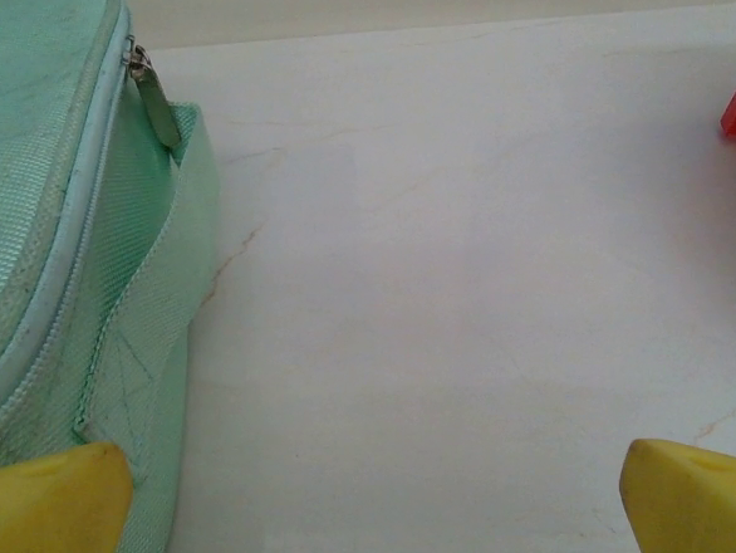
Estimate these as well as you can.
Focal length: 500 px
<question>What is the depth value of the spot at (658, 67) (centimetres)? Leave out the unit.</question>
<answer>31.2</answer>
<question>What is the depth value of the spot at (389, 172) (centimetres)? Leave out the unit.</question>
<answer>26.0</answer>
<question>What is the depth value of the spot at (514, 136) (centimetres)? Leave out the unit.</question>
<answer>27.3</answer>
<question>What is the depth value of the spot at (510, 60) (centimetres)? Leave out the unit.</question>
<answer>33.3</answer>
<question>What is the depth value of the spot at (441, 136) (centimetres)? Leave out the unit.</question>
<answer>27.9</answer>
